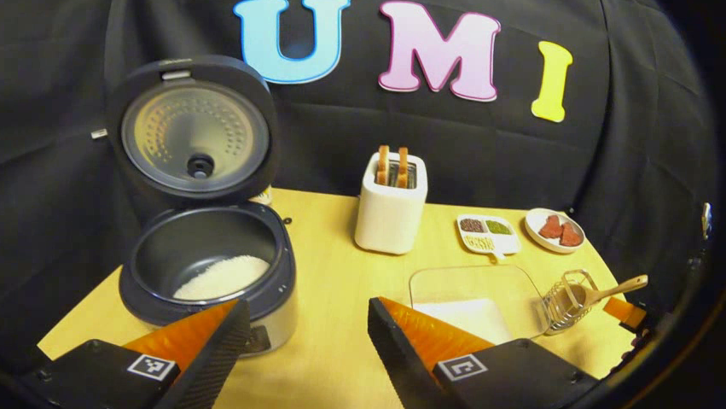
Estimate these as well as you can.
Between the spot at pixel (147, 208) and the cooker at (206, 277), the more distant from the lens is the spot at pixel (147, 208).
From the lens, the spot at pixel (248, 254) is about 416mm away.
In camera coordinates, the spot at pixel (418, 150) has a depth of 778mm.
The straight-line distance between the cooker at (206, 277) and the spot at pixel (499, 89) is 891mm.
